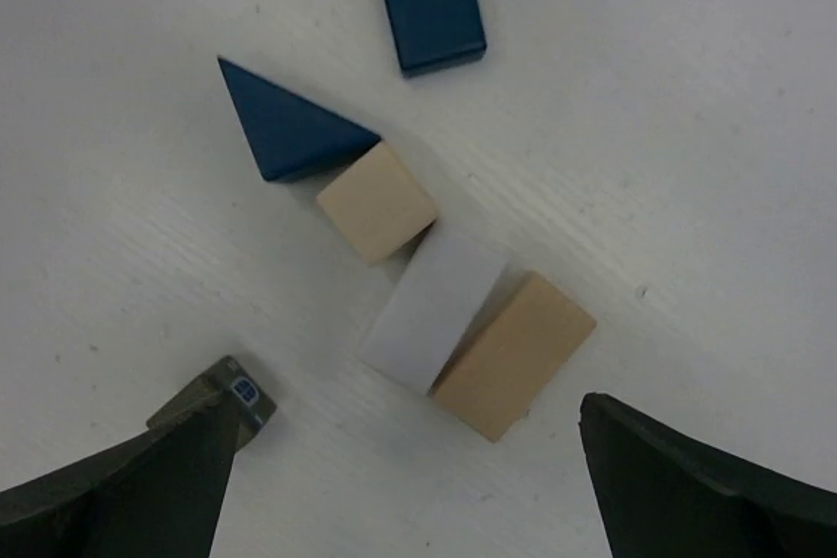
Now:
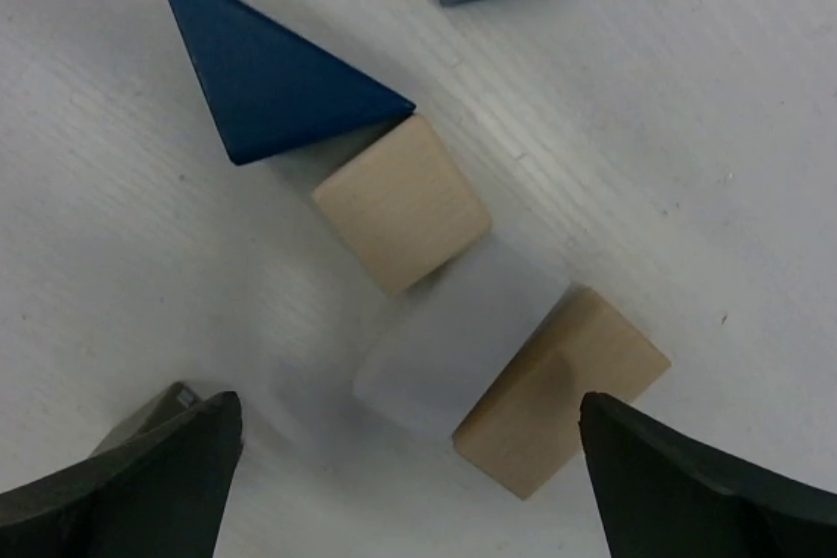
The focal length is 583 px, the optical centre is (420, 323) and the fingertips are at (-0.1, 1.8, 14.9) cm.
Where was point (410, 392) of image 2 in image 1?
[397, 353]
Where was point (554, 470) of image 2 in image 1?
[515, 415]
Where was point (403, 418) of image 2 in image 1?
[393, 374]
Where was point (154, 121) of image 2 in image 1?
[215, 169]
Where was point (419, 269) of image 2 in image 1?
[390, 244]
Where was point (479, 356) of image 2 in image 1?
[449, 326]
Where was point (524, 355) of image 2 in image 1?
[480, 319]
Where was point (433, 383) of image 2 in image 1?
[414, 346]
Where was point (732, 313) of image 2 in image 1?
[650, 287]
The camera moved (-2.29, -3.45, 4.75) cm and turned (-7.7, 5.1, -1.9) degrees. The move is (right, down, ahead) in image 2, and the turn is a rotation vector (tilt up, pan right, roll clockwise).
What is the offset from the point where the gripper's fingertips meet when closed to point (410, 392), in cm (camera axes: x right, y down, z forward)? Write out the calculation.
Same point in image 1: (397, 353)
Lens distortion: small
Without the rotation = (397, 353) rotated by (7.7, -5.1, 1.9) degrees = (345, 273)
Disparity in y = 273 − 392 = -119 px
Pixels from centre = 273 − 323 = -50 px
Depth = (focal length × move down − pixels from centre × move ahead) ÷ disparity = (583 × (-3.45) − (-50) × 4.75) ÷ (-119) = (-2011.35 − (-237.5)) ÷ (-119) = -1773.85 ÷ (-119) = 14.9 cm
Right of the camera = (x − centre x) × depth ÷ focal length = (410 − 420) × 14.9 ÷ 583 = -0.3 cm
Down from the camera = (y − centre y) × depth ÷ focal length = (392 − 323) × 14.9 ÷ 583 = 1.8 cm
Offset = (right, down, depth) − fingertips = (-0.3, 1.8, 14.9) − (-0.1, 1.8, 14.9) = (-0.2, 0.0, 0.0) cm
Between the fingers? yes
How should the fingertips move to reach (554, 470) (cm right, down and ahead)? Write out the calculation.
Same point in image 1: (515, 415)
Lens distortion: small
Without the rotation = (515, 415) rotated by (7.7, -5.1, 1.9) degrees = (460, 338)
Disparity in y = 338 − 470 = -132 px
Pixels from centre = 338 − 323 = 15 px
Depth = (focal length × move down − pixels from centre × move ahead) ÷ disparity = (583 × (-3.45) − 15 × 4.75) ÷ (-132) = (-2011.35 − 71.25) ÷ (-132) = -2082.6 ÷ (-132) = 15.8 cm
Right of the camera = (x − centre x) × depth ÷ focal length = (554 − 420) × 15.8 ÷ 583 = 3.6 cm
Down from the camera = (y − centre y) × depth ÷ focal length = (470 − 323) × 15.8 ÷ 583 = 4.0 cm
Offset = (right, down, depth) − fingertips = (3.6, 4.0, 15.8) − (-0.1, 1.8, 14.9) = (3.7, 2.2, 0.9) cm
Between the fingers? no
